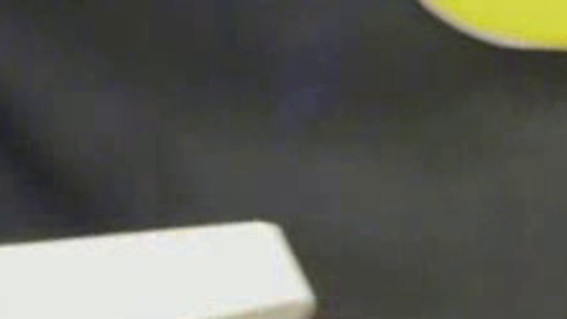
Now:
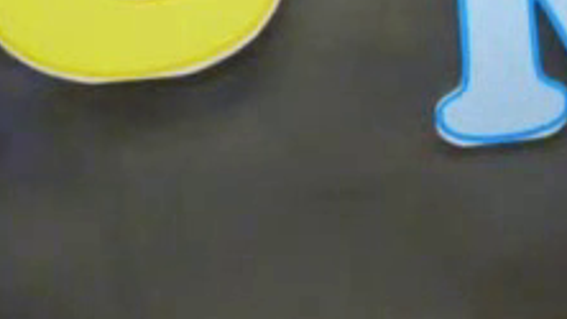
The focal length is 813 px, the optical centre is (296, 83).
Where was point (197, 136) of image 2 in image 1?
out of view
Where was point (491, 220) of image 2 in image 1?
out of view
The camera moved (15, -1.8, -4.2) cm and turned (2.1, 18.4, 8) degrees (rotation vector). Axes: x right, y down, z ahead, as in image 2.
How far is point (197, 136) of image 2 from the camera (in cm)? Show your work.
In image 1: out of view, so can't triangulate
Depth ≈ 72.9 cm
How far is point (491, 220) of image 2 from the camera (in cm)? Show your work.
In image 1: out of view, so can't triangulate
Depth ≈ 71.9 cm
